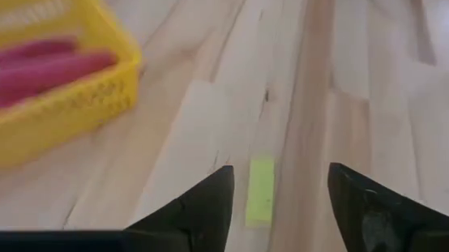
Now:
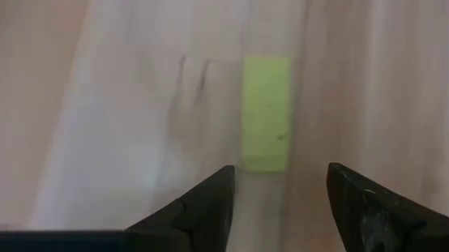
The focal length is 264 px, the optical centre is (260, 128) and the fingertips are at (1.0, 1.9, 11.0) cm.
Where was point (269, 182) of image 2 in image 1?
[258, 234]
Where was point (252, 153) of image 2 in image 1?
[251, 210]
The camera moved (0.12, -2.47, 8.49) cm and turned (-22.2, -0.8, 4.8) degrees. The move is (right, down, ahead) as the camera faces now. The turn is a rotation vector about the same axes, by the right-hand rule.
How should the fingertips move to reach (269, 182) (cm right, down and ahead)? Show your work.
Match in image 1: (258, 234)
Lens distortion: small
With the camera's turn undone = (258, 234) rotated by (22.2, 0.8, -4.8) degrees = (266, 126)
Parallax in y = 126 - 182 = -56 px
Pixels from centre = 126 - 128 = -2 px
Depth = (focal length × move down - pixels from centre × move ahead) / parallax = (264 × (-2.47) - (-2) × 8.49) / (-56) = (-652.08 - (-16.98)) / (-56) = -635.1 / (-56) = 11.3 cm
Right of the camera = (x - centre x) × depth / focal length = (269 - 260) × 11.3 / 264 = 0.4 cm
Down from the camera = (y - centre y) × depth / focal length = (182 - 128) × 11.3 / 264 = 2.3 cm
Offset = (right, down, depth) - fingertips = (0.4, 2.3, 11.3) - (1.0, 1.9, 11.0) = (-0.6, 0.4, 0.3) cm
Between the fingers? yes
